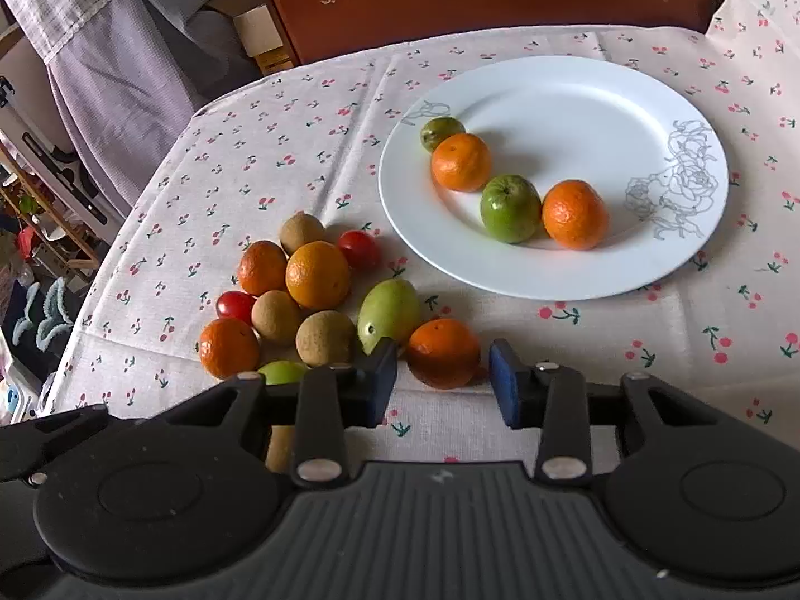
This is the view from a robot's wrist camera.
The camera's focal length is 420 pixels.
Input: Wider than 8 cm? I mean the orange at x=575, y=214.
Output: nope
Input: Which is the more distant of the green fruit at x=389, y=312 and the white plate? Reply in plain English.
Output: Of the green fruit at x=389, y=312 and the white plate, the more remote from the camera is the white plate.
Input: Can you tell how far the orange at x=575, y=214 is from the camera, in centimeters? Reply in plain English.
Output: The photo places the orange at x=575, y=214 at a depth of 17.1 cm.
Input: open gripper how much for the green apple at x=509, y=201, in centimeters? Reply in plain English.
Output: Measured across, the green apple at x=509, y=201 comes to 2.7 cm.
